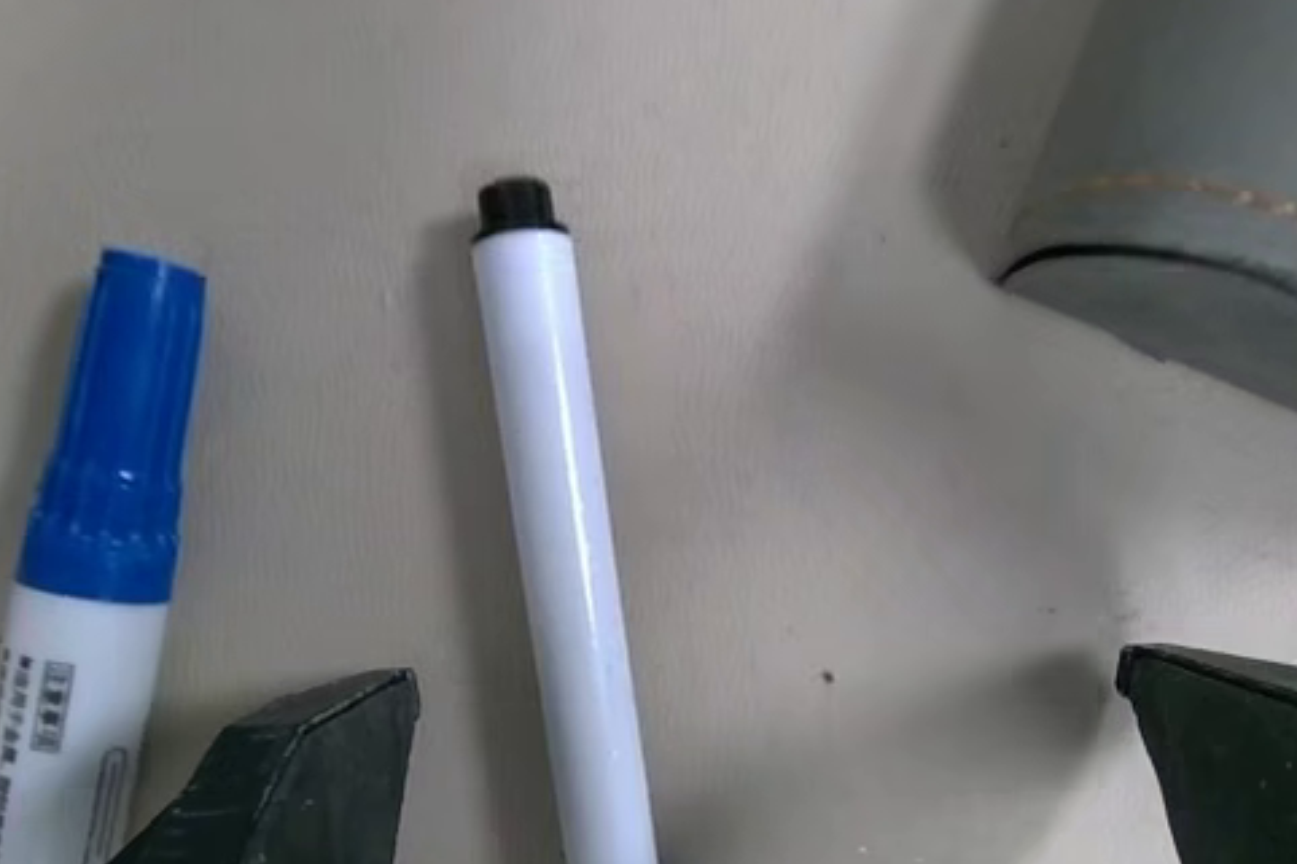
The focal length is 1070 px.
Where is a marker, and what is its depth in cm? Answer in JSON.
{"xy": [84, 633], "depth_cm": 10.2}
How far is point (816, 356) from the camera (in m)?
0.108
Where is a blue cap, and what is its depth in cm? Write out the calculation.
Location: (103, 526)
Edge pixels: (90, 600), (159, 259)
Apparent size = √((159 − 90)² + (600 − 259)²) = 348 px
True size ≈ 3.4 cm
Depth = focal length × true size / apparent size = 1070 × 3.4 / 348 = 10.5 cm
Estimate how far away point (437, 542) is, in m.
0.111
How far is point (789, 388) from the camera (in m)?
0.108
